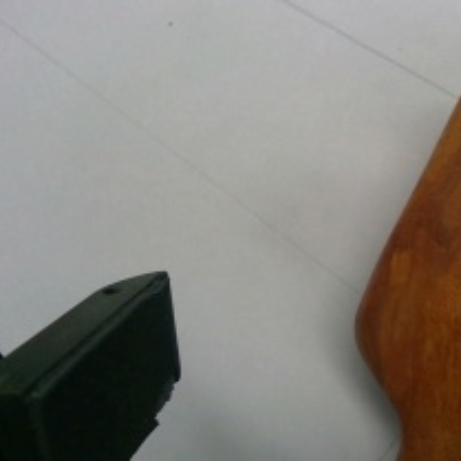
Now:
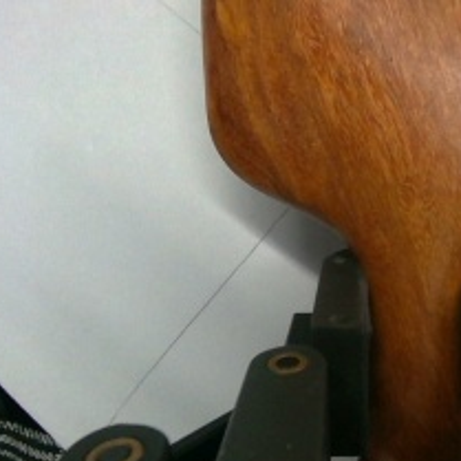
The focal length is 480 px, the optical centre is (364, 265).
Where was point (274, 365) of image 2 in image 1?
on the gripper
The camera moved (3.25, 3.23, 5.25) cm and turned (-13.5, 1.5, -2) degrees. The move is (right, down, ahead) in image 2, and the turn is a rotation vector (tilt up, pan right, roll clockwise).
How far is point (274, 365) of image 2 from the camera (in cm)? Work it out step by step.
Same point in image 1: it moves with the camera, so can't triangulate
Depth ≈ 7.2 cm
